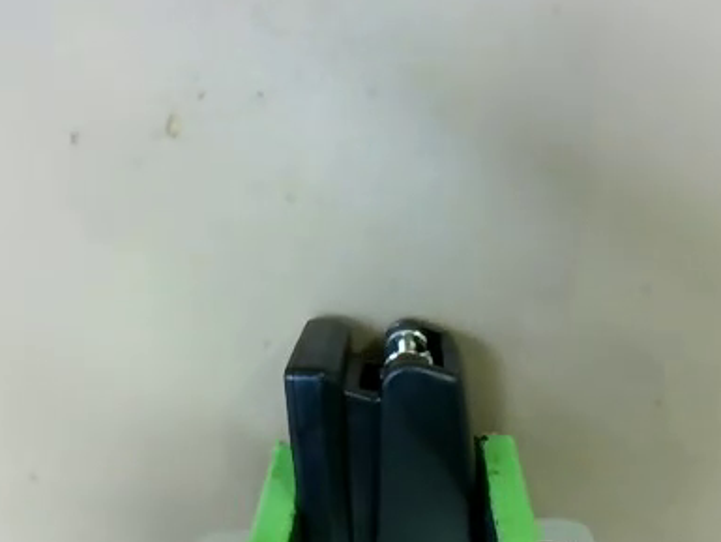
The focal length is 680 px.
[request] Distance between the point at (x=564, y=531) and the stapler near (x=382, y=490) please
Measure in centimetres. Tell me briefly.
[reply] It comes to 3.6cm.
[request] Which is closest to the camera between the point at (x=551, y=372) and the point at (x=564, y=531)? Tell me briefly.
[reply] The nearer one is the point at (x=564, y=531).
[request] Is it the case that the point at (x=152, y=265) is closer to the camera than the stapler near (x=382, y=490)? True or false?
[reply] false
[request] The point at (x=152, y=541) vs the point at (x=427, y=81), which is nearer the lens? Tell me briefly.
[reply] The point at (x=427, y=81), by the look of it.
